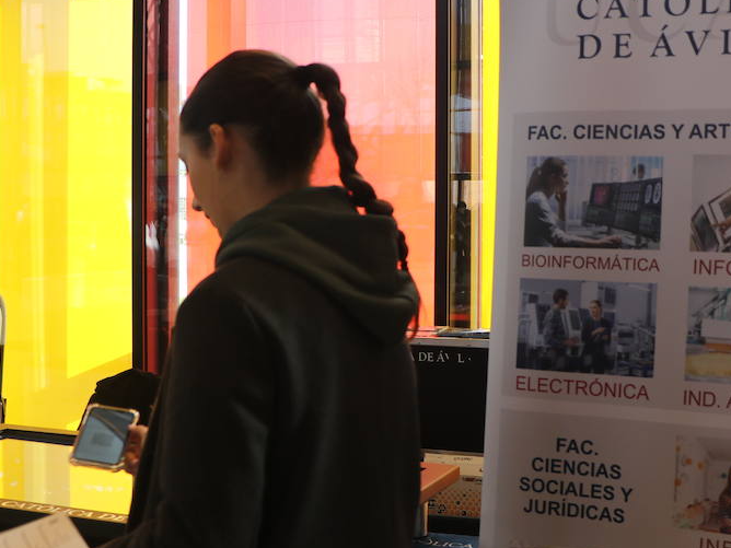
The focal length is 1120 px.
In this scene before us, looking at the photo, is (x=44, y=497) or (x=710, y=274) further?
(x=44, y=497)

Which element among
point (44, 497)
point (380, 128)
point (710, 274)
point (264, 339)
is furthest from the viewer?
point (380, 128)

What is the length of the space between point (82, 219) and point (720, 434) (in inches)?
151

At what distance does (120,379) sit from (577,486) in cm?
88

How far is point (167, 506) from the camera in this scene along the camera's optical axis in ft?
4.17

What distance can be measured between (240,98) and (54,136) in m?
4.08

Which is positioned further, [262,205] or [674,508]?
[674,508]

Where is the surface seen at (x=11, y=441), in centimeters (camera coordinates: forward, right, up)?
(307, -98, -46)

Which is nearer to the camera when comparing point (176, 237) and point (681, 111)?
point (681, 111)

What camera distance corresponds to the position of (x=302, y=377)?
4.29 feet

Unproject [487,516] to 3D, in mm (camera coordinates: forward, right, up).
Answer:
(2054, 221, -442)

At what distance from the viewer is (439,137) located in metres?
4.51

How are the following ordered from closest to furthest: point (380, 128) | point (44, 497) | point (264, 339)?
point (264, 339)
point (44, 497)
point (380, 128)

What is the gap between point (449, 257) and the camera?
4.55m

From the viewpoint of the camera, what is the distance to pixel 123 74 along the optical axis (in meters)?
5.11

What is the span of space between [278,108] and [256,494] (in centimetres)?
47

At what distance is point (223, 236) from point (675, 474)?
96 cm

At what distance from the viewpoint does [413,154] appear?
470 cm

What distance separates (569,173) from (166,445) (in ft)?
3.37

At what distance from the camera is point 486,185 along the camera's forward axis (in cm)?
453

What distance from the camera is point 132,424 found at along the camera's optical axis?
1835 millimetres

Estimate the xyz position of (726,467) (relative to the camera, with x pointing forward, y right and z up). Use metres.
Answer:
(1.92, 0.61, -0.33)

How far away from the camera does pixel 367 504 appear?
1.39 metres
